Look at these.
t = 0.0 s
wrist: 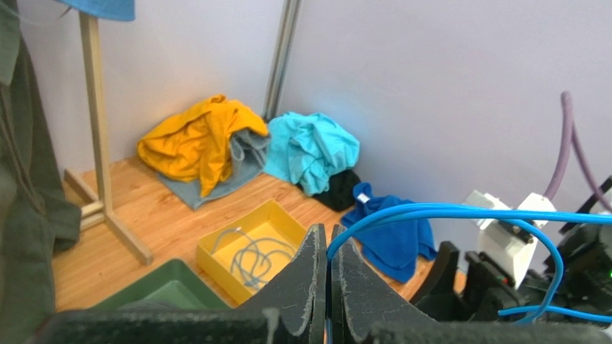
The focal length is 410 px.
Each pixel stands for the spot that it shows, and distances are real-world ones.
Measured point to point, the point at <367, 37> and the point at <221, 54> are thirty-three centimetres apart.
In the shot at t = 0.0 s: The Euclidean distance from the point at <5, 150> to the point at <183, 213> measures thirty-five centimetres.
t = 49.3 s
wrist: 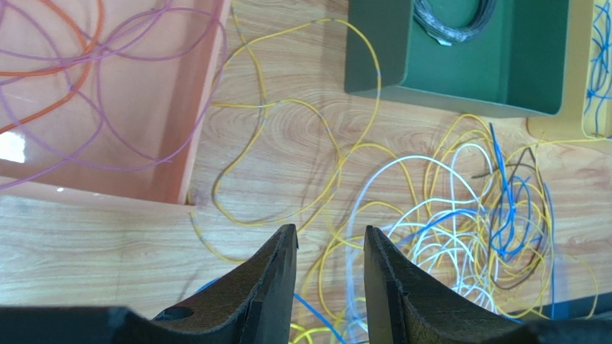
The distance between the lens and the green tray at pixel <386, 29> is twenty-seven centimetres.
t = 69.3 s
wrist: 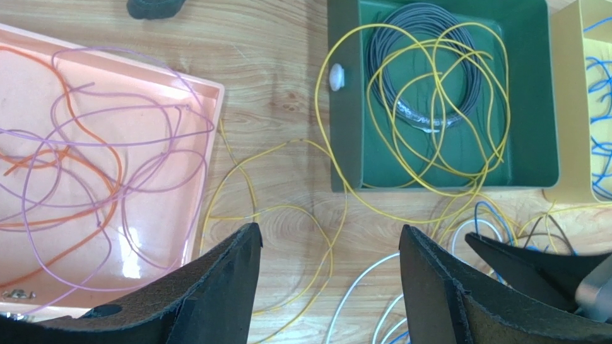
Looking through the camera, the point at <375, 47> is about thirty-seven centimetres away.
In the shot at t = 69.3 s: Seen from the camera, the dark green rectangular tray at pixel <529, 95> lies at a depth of thirty-eight centimetres.
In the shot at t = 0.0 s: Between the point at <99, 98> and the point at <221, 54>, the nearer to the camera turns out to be the point at <99, 98>.
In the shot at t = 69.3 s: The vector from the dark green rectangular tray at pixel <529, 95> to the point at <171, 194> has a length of thirty-four centimetres.
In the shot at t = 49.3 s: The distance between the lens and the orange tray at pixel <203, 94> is twenty-three centimetres.
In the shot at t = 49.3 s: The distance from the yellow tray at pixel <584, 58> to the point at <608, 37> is eighteen centimetres.
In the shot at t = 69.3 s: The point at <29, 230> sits twenty-nine centimetres from the camera.
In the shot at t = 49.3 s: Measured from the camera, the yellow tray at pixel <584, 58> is thirty-seven centimetres away.
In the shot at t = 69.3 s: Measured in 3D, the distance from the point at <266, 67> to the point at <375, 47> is ten centimetres.
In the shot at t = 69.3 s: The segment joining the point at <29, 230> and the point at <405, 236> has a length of twenty-seven centimetres.
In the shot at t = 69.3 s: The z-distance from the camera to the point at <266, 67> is thirty-five centimetres.
